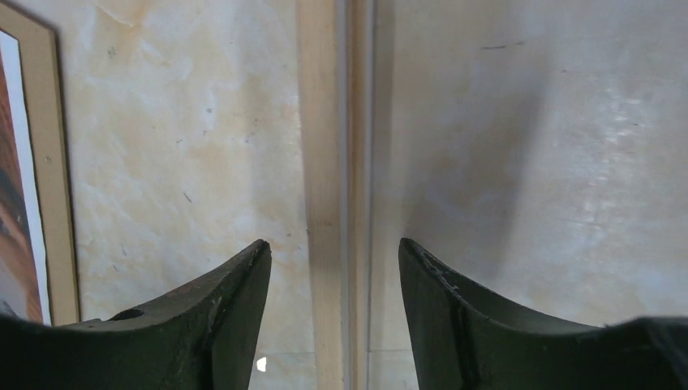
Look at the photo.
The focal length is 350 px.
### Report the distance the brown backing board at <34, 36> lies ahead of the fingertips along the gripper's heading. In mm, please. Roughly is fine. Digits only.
113

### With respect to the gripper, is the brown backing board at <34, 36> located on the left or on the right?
left

